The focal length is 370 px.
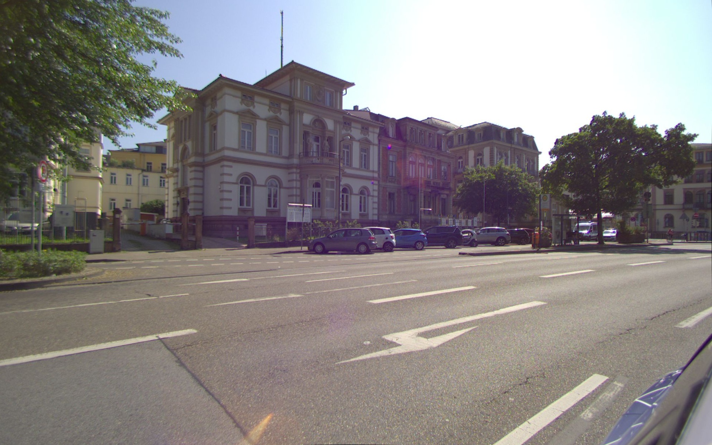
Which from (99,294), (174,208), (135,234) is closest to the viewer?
(99,294)

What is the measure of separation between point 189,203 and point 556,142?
31.9m

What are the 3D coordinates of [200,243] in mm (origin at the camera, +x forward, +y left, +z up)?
(23970, 9800, -1563)

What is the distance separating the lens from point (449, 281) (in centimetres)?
922

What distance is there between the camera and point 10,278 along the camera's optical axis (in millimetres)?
9202

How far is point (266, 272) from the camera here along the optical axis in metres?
11.7

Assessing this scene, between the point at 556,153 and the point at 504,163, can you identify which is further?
the point at 504,163

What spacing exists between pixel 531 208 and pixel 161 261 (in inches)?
1725

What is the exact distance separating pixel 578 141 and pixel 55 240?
3466cm

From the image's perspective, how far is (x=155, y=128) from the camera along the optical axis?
15533 millimetres

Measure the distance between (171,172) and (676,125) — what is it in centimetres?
4168

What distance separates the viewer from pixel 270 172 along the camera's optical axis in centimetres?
3077

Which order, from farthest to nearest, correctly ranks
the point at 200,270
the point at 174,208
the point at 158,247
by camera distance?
the point at 174,208
the point at 158,247
the point at 200,270

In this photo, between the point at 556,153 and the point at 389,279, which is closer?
the point at 389,279

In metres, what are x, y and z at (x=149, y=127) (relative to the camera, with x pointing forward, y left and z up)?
(15.39, 8.44, 3.65)

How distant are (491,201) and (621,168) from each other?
22.8m

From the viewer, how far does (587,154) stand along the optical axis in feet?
92.8

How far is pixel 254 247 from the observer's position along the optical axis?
913 inches

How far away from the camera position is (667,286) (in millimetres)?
8524

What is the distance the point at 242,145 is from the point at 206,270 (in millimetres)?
19103

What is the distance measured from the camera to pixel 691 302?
6972mm

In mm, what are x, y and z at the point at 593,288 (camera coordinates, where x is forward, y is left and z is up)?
(8209, -5391, -1501)
